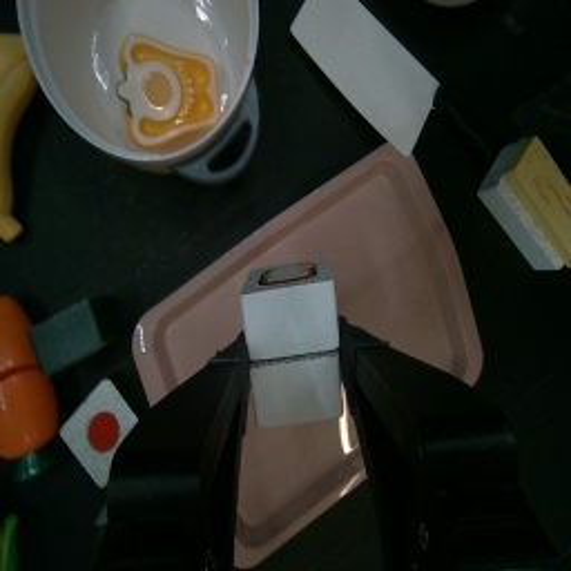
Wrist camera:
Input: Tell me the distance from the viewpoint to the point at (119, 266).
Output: I'd estimate 21.2 cm.
